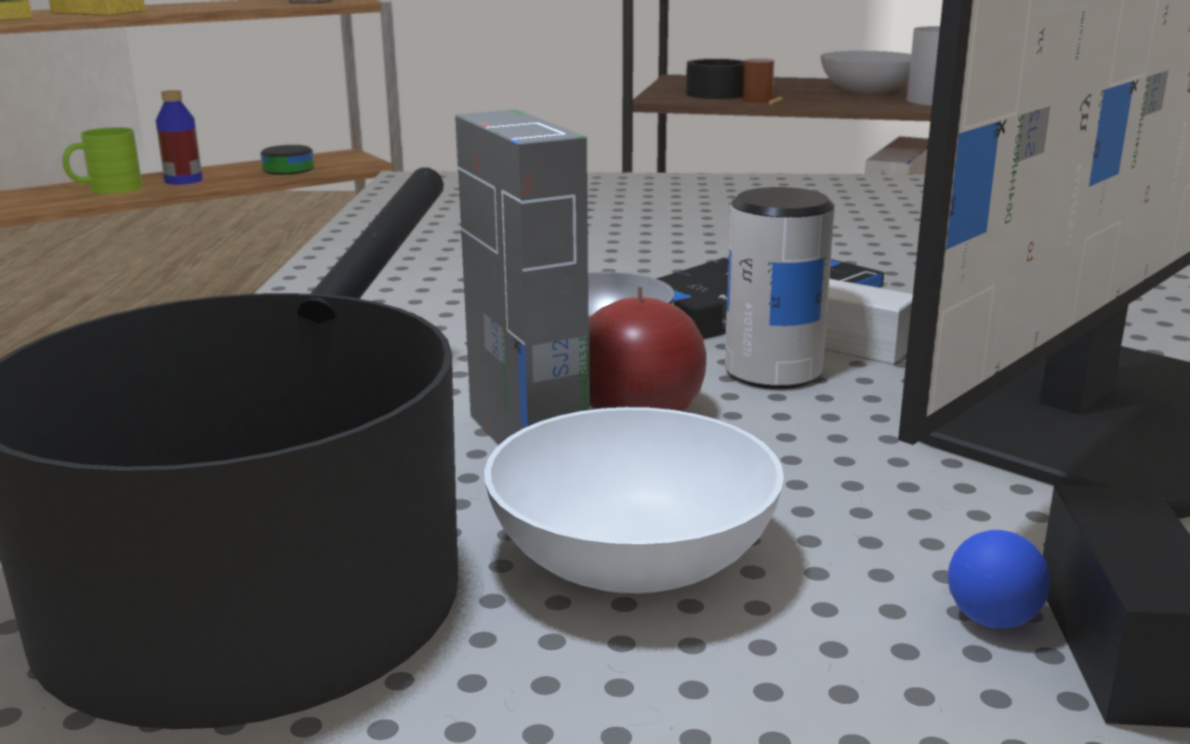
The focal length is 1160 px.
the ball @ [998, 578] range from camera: 49 centimeters
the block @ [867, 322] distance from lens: 81 centimeters
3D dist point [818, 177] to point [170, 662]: 106 centimeters
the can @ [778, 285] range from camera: 74 centimeters
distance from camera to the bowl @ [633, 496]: 61 centimeters
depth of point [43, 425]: 54 centimeters
